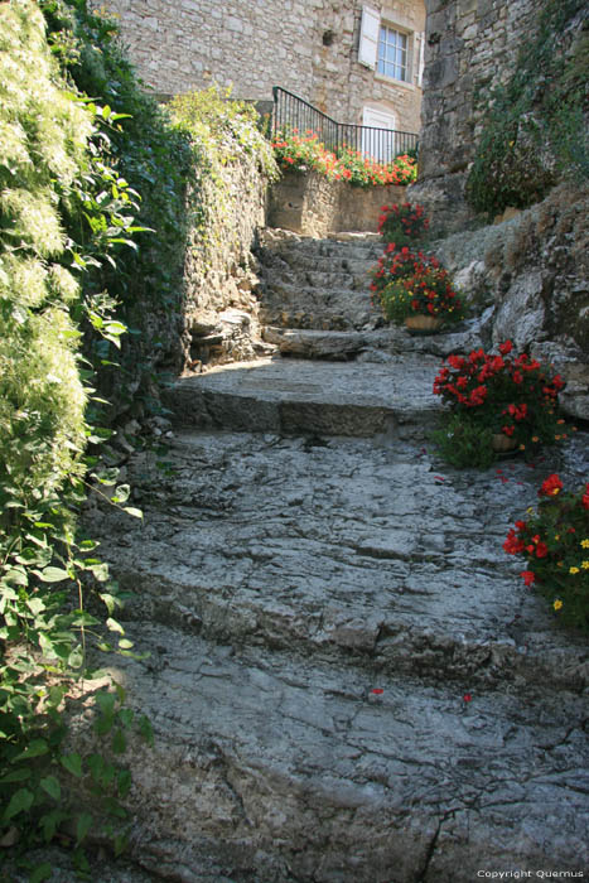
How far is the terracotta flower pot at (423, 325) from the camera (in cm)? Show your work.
Edge pixels: (404, 323), (441, 323)
True span ≈ 40.4 cm
Span in pixels = 441 - 404 = 37 px
Focal length ≈ 580 px
Distance = focal length * true span / span in pixels = 580 * 40.4 / 37 = 633.3 cm
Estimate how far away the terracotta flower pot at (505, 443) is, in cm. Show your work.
Edge pixels: (491, 443), (516, 443)
True span ≈ 14.4 cm
Span in pixels = 516 - 491 = 25 px
Distance = focal length * true span / span in pixels = 580 * 14.4 / 25 = 334.1 cm
